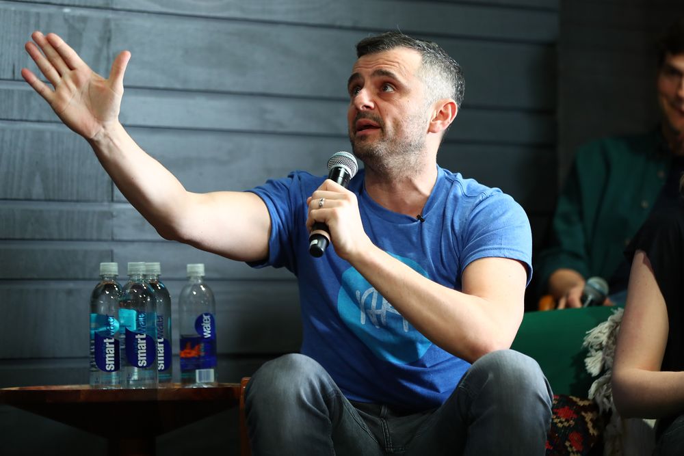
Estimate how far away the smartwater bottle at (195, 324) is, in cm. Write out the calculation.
Edges: (195, 263), (198, 385)
True size ≈ 21.1 cm
Apparent size = √((198 − 195)² + (385 − 263)²) = 122 px
Focal length ≈ 3450 px
Depth = focal length × true size ÷ apparent size = 3450 × 21.1 ÷ 122 = 596.7 cm
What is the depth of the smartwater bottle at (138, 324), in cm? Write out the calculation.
Edges: (136, 261), (139, 387)
True size ≈ 21.5 cm
Apparent size = √((139 − 136)² + (387 − 261)²) = 126 px
Depth = focal length × true size ÷ apparent size = 3450 × 21.5 ÷ 126 = 588.7 cm
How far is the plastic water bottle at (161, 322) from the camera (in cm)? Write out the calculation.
Edges: (155, 262), (170, 382)
True size ≈ 21.0 cm
Apparent size = √((170 − 155)² + (382 − 262)²) = 121 px
Depth = focal length × true size ÷ apparent size = 3450 × 21.0 ÷ 121 = 598.8 cm
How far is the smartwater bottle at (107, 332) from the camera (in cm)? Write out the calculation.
Edges: (106, 262), (103, 387)
True size ≈ 21.3 cm
Apparent size = √((106 − 103)² + (387 − 262)²) = 125 px
Depth = focal length × true size ÷ apparent size = 3450 × 21.3 ÷ 125 = 587.9 cm
